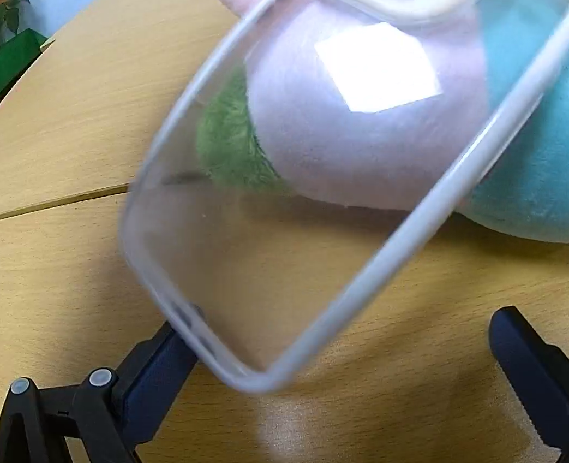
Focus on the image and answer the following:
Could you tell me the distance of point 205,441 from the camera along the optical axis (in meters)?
0.092

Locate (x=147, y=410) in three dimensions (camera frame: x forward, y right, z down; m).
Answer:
(0.072, -0.037, 0.045)

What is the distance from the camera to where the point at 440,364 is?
0.092m

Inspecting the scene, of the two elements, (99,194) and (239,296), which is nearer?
(239,296)

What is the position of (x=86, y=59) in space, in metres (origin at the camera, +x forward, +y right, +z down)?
(0.273, -0.218, -0.170)

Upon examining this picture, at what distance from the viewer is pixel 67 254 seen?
140mm

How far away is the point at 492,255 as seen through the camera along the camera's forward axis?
10.8 centimetres

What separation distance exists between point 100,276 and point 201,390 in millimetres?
68

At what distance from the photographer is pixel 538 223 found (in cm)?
8.1

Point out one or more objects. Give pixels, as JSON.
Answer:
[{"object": "clear phone case", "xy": [345, 168]}]

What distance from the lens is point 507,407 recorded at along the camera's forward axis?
79 millimetres

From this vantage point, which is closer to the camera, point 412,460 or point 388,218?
point 412,460

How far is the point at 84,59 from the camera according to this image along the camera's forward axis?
27.4 centimetres

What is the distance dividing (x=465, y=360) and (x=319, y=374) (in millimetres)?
47

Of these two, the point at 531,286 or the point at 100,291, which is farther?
the point at 100,291

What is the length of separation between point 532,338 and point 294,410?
0.239 feet

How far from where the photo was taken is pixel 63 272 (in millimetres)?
135
